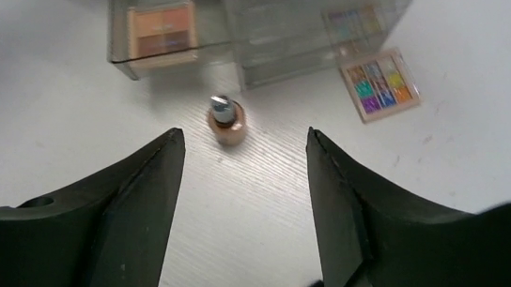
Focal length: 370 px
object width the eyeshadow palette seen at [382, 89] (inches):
2.8
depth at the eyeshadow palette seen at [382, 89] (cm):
41.3
